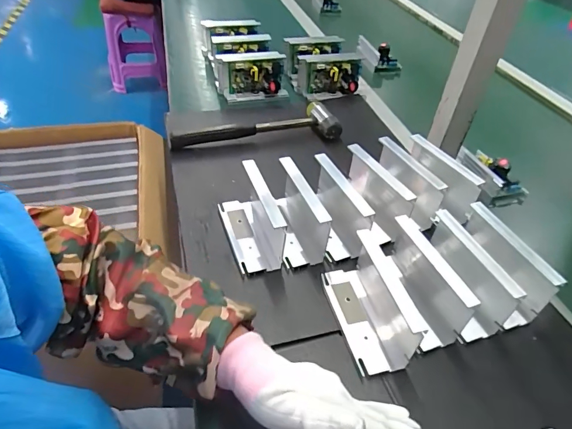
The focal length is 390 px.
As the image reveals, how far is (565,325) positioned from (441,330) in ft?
0.489

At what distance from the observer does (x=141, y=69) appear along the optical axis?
229.2 cm

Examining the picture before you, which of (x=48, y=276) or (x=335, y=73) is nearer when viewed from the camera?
(x=48, y=276)

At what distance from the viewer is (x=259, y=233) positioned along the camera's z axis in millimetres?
536

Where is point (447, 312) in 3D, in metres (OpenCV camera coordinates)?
(0.179, 0.109, 0.435)

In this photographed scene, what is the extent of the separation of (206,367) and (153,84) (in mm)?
2379

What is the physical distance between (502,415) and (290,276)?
25.7 cm

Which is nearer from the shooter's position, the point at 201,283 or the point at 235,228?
the point at 201,283

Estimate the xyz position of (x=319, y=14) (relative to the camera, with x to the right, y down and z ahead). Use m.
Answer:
(0.112, -0.677, 1.324)

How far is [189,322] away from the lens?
327 millimetres

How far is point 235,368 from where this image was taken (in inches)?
12.08

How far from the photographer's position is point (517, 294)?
1.259 ft

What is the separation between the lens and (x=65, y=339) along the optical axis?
34.5cm

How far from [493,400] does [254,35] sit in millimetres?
800

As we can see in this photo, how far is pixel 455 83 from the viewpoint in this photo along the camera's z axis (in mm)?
545

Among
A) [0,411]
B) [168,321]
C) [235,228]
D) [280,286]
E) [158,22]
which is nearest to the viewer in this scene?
[0,411]

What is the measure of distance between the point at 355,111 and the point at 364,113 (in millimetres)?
19

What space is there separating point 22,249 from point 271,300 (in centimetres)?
25.3

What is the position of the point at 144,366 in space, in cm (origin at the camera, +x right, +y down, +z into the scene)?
(-12.2, 13.1, 33.7)

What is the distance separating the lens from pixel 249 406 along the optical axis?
0.954 feet

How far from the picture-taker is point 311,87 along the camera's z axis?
0.819 meters

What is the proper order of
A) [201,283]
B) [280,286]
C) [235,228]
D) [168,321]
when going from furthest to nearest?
1. [235,228]
2. [280,286]
3. [201,283]
4. [168,321]

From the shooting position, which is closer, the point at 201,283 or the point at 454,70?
the point at 201,283
